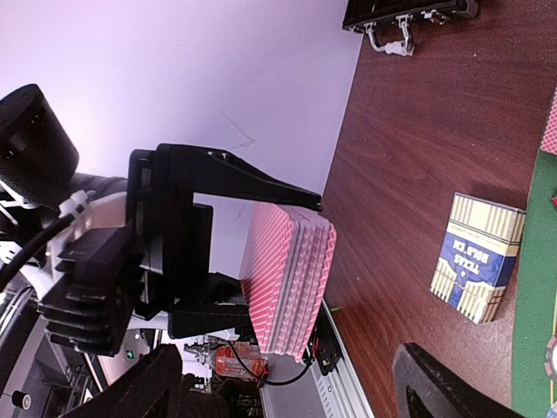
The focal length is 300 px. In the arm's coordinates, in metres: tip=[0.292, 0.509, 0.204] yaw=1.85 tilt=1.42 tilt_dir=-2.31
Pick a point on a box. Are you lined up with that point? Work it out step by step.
Box: pixel (476, 260)
Spot straight below the gripper: (287, 365)
Gap right in the image ≈ -0.034 m (as if seen from straight overhead; perspective puts the point's pixel right of the landing spot)
Gap up in the image ≈ 0.064 m
Image right, in the arm's axes = (cos(yaw), sin(yaw)) = (cos(1.85), sin(1.85)) = (-0.276, 0.961)
Image up, in the arm's axes = (-sin(yaw), cos(yaw)) = (-0.961, -0.276)
Move = gap right · image right + gap up · image up = -0.034 · (-0.276, 0.961) + 0.064 · (-0.961, -0.276) = (-0.052, -0.050) m
Goal = tip + move = (0.292, 0.509) + (-0.052, -0.050) = (0.240, 0.459) m
Distance to move = √((-0.052)² + (-0.050)²) = 0.072 m
Lined up (within 0.02 m)? 0.072 ≥ 0.02, so no
